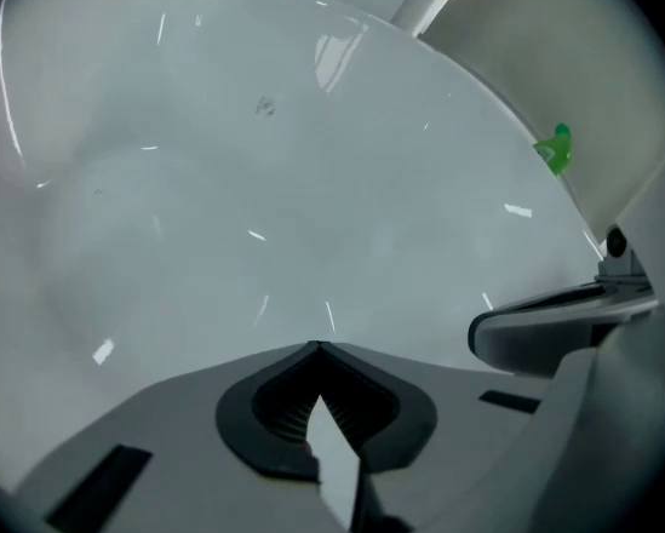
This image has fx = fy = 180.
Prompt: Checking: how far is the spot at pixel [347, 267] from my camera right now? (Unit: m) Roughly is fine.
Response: 0.30

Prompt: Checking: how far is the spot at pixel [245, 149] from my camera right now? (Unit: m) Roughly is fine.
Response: 0.27

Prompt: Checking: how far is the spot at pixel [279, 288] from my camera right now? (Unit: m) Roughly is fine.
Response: 0.31

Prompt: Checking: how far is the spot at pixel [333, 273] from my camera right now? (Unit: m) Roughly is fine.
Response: 0.31

